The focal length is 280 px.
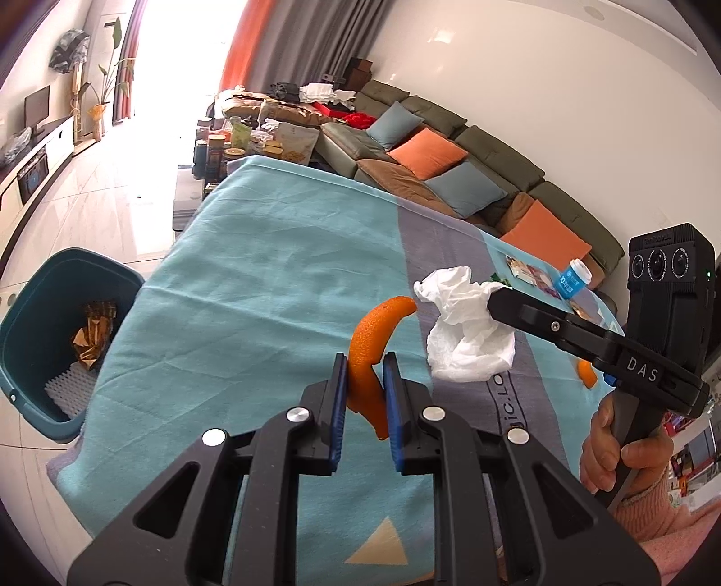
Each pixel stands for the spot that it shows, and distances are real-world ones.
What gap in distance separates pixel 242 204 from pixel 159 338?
0.533 feet

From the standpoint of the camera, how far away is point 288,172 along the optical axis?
1.046 feet

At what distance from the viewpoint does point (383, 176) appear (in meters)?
1.43

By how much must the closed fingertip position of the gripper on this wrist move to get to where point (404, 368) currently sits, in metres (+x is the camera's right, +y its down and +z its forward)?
(0.030, 0.022, 0.061)

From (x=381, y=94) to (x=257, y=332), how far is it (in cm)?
275.2

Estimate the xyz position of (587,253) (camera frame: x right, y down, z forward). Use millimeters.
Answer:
(1150, -181, 1066)

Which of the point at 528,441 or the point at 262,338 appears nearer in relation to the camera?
the point at 528,441

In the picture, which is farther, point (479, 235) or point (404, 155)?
point (404, 155)

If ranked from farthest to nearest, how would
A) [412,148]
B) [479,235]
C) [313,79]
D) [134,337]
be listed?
1. [313,79]
2. [412,148]
3. [479,235]
4. [134,337]

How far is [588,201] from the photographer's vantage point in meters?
1.17

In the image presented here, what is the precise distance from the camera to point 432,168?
5.322ft

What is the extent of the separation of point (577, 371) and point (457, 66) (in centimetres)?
253.3

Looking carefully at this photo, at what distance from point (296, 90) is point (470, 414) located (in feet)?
9.64

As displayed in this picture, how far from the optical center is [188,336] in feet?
0.47

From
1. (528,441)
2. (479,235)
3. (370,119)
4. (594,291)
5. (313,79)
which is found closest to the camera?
(528,441)

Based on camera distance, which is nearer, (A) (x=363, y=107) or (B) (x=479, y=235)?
(B) (x=479, y=235)

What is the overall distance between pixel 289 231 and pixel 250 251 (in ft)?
0.16

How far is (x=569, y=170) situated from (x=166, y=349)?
6.278 ft

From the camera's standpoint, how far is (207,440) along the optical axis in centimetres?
6.2

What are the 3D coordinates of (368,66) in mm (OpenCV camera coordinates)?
(62, -2585, 2465)

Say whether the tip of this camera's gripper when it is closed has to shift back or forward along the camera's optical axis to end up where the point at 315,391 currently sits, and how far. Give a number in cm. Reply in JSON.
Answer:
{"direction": "back", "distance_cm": 3.3}

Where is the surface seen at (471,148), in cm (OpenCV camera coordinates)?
(72.8, -94.1, 159.5)

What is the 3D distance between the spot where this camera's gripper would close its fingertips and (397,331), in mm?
89

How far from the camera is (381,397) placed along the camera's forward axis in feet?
0.36

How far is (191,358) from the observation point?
134mm

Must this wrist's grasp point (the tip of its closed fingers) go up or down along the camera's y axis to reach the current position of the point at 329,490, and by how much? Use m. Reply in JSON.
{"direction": "down", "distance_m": 0.069}

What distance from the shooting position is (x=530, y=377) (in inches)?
9.45
